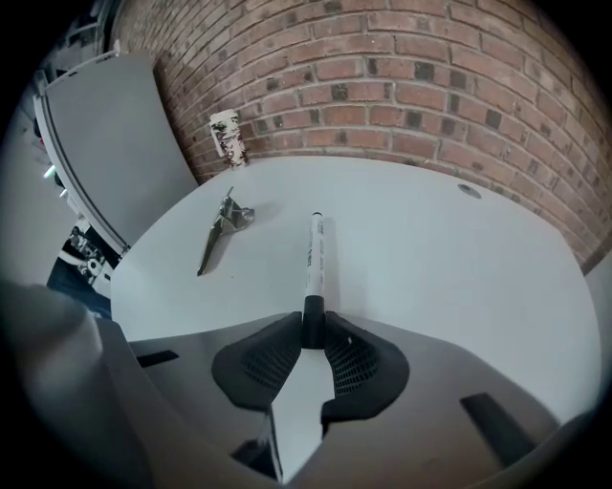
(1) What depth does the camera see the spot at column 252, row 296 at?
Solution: Around 0.12 meters
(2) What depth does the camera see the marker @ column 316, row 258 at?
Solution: Around 0.13 meters
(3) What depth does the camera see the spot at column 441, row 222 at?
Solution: Around 0.16 meters
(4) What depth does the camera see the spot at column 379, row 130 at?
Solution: Around 0.28 meters
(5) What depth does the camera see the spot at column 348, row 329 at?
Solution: Around 0.08 meters
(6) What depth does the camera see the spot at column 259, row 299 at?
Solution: Around 0.12 meters
